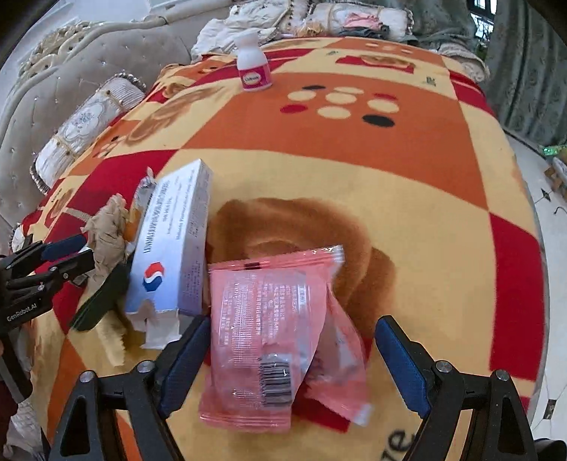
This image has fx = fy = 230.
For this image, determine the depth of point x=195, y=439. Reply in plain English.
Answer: Measured from the camera, point x=195, y=439 is 9.0cm away.
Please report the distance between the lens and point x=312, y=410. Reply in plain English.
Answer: Point x=312, y=410 is at a depth of 9.5cm.
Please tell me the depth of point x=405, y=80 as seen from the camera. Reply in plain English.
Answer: From the viewpoint of this photo, point x=405, y=80 is 30.5cm away.
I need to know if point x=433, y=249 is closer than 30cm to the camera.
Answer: Yes
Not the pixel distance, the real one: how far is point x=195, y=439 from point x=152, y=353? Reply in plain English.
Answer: Measured point to point, point x=195, y=439 and point x=152, y=353 are 6.7cm apart.
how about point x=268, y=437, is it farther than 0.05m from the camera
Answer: Yes
